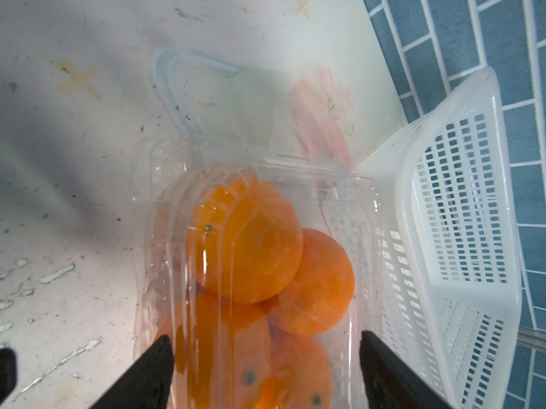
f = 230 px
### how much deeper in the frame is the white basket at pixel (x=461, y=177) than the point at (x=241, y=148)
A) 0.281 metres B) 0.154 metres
B

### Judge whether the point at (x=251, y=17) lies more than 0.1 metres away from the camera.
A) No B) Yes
B

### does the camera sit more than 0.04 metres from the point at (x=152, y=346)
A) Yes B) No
A

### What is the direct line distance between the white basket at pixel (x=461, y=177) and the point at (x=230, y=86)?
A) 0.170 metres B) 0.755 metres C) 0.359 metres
C

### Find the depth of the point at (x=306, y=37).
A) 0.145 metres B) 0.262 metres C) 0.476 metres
B

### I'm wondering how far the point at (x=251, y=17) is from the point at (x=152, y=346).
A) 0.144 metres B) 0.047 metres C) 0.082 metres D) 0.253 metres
D

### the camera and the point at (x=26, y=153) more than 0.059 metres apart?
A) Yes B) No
A

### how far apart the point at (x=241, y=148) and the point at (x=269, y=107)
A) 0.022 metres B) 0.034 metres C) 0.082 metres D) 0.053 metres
D

